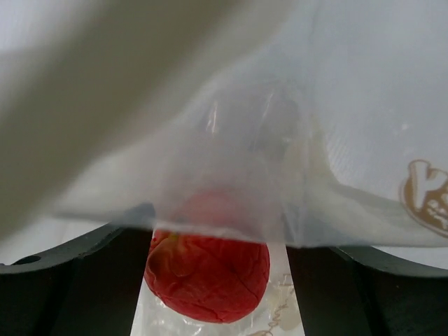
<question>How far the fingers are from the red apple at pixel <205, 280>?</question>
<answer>Around 4.1 cm</answer>
